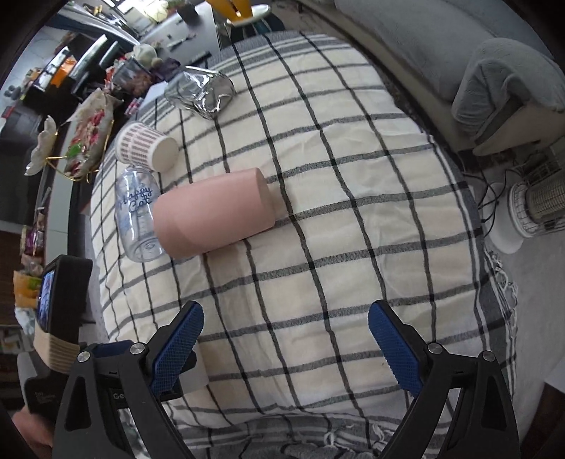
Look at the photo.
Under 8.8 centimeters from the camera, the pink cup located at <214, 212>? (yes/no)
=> no
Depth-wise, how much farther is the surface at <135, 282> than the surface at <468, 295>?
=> 10.5 centimeters
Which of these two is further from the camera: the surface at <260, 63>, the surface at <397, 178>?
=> the surface at <260, 63>
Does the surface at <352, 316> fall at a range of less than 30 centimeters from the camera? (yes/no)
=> yes
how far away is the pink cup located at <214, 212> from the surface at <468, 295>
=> 26.5 centimeters
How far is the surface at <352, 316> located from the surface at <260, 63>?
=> 37.8 centimeters
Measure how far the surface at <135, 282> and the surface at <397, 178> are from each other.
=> 37.2 centimeters
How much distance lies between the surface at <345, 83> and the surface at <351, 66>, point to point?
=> 4.3 centimeters
